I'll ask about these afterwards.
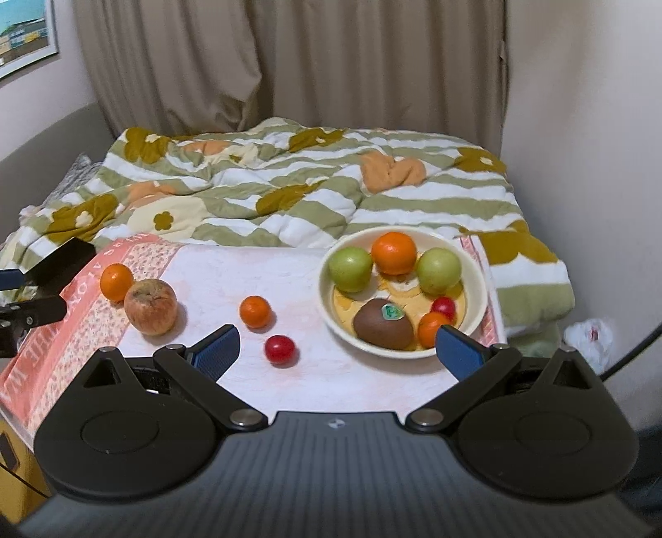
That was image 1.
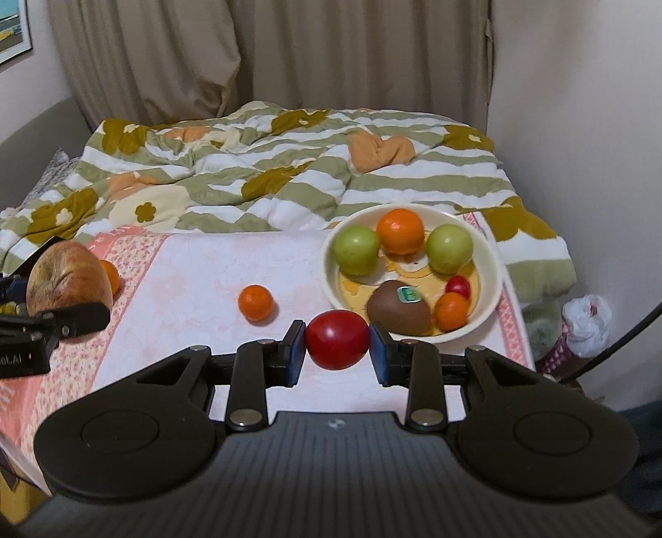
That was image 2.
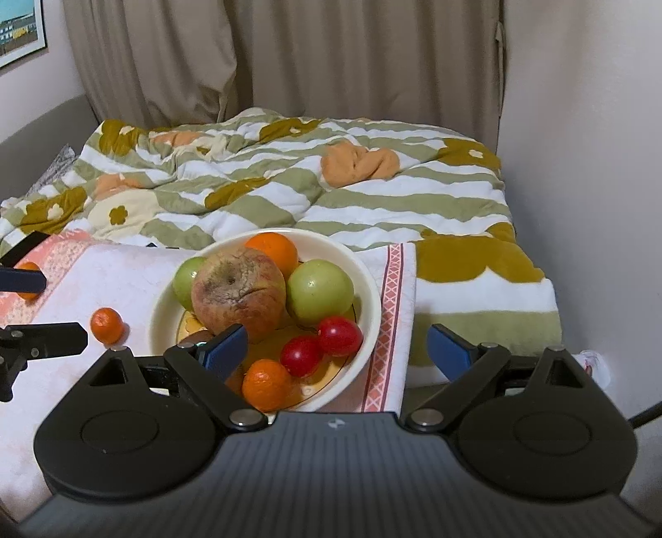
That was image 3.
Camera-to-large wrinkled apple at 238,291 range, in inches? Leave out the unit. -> 7.7
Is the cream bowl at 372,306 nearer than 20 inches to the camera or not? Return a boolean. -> True
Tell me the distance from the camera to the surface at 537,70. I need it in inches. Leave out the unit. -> 25.4
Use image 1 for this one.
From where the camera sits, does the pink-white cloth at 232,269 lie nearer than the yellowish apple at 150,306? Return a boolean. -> False
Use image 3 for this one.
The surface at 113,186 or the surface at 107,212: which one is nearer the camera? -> surface at 107,212
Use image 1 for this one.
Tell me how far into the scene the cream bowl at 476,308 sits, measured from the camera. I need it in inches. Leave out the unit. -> 12.3
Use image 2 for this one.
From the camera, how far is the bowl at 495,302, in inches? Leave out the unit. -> 10.7
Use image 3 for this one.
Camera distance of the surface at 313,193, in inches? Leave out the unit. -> 29.8
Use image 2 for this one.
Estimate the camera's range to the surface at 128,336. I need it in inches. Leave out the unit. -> 11.9
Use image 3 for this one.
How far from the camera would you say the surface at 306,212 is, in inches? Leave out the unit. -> 28.6
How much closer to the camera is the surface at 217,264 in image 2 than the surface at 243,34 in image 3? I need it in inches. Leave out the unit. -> 26.1
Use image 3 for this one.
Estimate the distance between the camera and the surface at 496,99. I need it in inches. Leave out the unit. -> 38.5
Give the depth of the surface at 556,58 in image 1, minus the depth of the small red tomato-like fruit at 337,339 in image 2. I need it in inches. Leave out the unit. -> 19.4
